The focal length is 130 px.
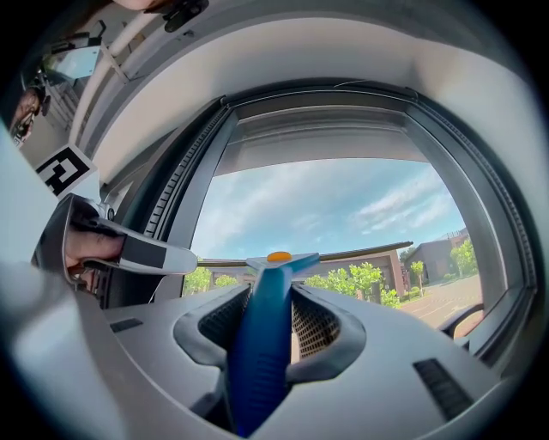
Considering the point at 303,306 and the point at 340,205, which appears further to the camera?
the point at 340,205

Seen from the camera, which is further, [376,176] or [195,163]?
[376,176]

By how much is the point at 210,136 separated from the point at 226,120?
13.4cm

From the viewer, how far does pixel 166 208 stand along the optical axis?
0.189 metres

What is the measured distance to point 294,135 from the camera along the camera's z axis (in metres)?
0.472

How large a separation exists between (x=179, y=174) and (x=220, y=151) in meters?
0.168

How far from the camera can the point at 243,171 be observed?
0.463m

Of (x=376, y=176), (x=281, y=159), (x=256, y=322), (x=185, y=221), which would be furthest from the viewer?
(x=281, y=159)

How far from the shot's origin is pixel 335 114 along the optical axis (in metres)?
0.414

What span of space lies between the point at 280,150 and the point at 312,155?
129 mm

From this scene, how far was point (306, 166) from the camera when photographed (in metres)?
0.419

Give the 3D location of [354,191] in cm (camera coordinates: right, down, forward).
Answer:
(25.5, -9.8, 34.4)

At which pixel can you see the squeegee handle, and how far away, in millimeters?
(262,331), 66 millimeters

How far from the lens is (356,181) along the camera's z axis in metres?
0.352

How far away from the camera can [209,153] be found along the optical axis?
0.961 ft

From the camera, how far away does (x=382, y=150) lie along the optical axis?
1.169ft

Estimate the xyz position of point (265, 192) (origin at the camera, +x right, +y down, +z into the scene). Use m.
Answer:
(-0.017, -0.101, 0.418)
